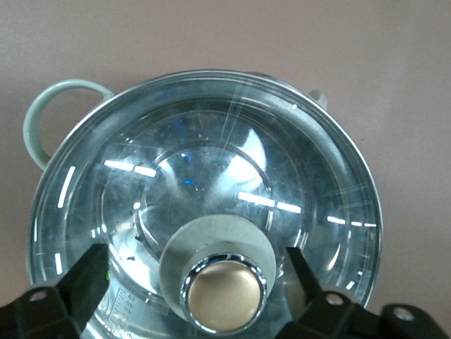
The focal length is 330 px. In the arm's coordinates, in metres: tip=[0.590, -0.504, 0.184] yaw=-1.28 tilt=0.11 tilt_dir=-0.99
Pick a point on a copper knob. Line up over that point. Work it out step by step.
Copper knob: at (224, 294)
Where the gripper would land: (196, 266)
Gap right in the picture ~ 0.013 m
Gap up in the picture ~ -0.013 m
Picture right, in the arm's axes = (cos(yaw), sin(yaw)) = (cos(-1.28), sin(-1.28)) = (0.287, -0.958)
Picture up, in the arm's axes = (-sin(yaw), cos(yaw)) = (0.958, 0.287)
Move = gap right * picture right + gap up * picture up = 0.013 * (0.287, -0.958) + (-0.013) * (0.958, 0.287) = (-0.009, -0.016) m
New position = tip + move = (0.590, -0.504) + (-0.009, -0.016) = (0.581, -0.520) m
Distance to move = sqrt((-0.009)**2 + (-0.016)**2) = 0.018 m
Lined up to begin with (within 0.02 m)? 0.018 < 0.02, so yes
